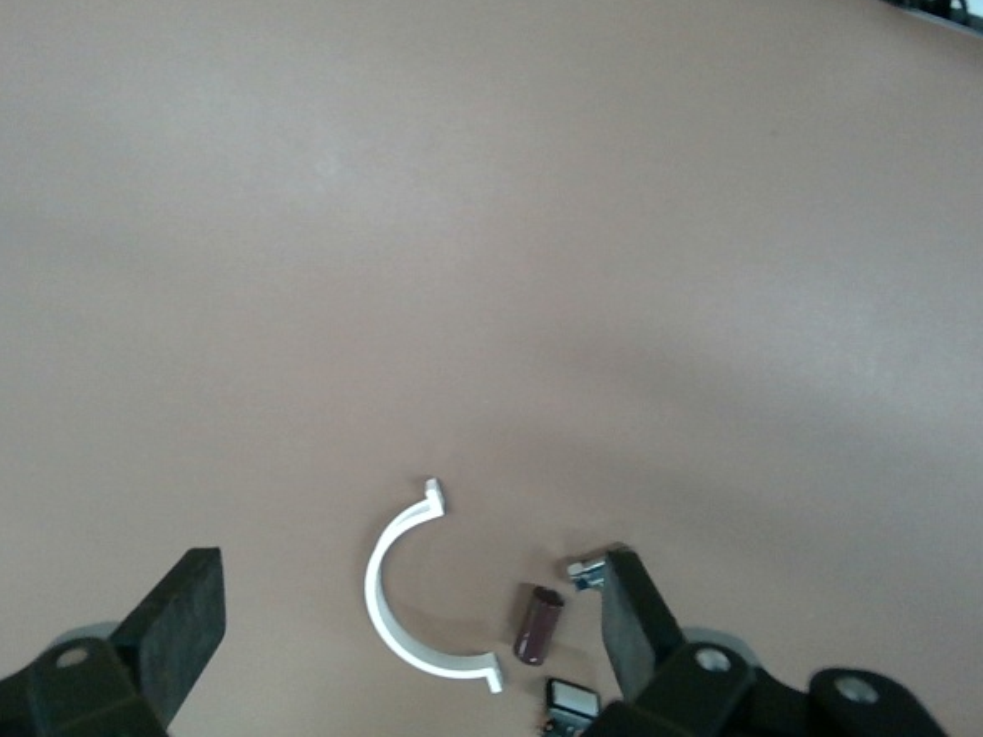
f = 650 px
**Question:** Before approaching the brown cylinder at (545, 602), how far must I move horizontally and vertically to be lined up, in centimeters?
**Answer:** Right: 9.0 centimetres / down: 19.6 centimetres

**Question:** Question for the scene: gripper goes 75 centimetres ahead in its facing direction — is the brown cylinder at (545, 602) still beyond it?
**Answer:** No

